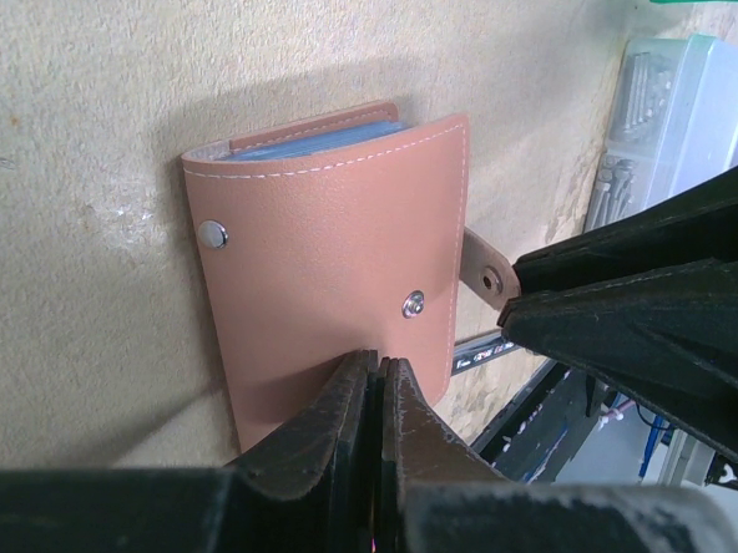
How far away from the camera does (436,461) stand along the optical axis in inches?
2.99

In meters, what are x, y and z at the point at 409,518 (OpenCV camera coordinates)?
(0.002, 0.014, 0.031)

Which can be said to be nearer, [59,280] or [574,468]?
[59,280]

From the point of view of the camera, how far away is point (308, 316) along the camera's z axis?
0.131m

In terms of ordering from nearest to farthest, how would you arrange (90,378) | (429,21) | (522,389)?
(90,378) < (429,21) < (522,389)

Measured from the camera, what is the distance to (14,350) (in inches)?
4.15

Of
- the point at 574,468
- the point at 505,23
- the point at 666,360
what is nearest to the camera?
the point at 666,360

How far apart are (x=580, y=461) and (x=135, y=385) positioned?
49.3 cm

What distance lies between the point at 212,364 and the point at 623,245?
4.62 inches

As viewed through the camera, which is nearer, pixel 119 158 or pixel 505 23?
pixel 119 158

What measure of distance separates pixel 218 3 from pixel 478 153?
122mm

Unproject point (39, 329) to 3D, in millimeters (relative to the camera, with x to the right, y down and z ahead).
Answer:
(-63, 10, 108)

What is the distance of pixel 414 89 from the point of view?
0.169 meters

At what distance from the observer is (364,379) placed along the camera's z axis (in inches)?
4.67

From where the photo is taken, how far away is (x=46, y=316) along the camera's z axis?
108 mm

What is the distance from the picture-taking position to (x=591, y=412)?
47.3 cm

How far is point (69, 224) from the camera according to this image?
0.106 meters

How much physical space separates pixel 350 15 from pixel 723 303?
117 millimetres

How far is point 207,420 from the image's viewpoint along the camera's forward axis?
147 millimetres

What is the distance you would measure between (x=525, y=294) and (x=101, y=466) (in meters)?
0.120

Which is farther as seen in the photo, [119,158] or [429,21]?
[429,21]

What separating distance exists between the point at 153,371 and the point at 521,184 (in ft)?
0.598

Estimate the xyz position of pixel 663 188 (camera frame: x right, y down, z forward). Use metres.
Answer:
(0.173, -0.051, 0.302)
